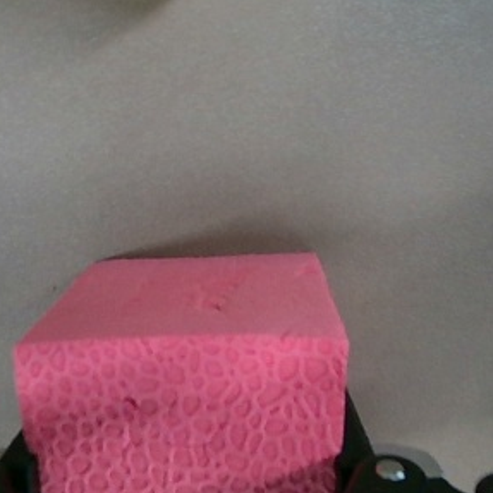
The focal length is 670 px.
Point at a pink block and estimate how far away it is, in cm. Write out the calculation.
Location: (182, 378)
Opposite edges: (23, 414), (342, 414)
Size in pixels = 342 - 23 = 319 px
Physical size ≈ 5.8 cm
Depth = focal length * physical size / size in pixels = 670 * 5.8 / 319 = 12.2 cm
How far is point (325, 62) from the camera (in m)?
0.172
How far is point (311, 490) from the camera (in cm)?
12.0
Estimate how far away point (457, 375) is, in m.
0.180
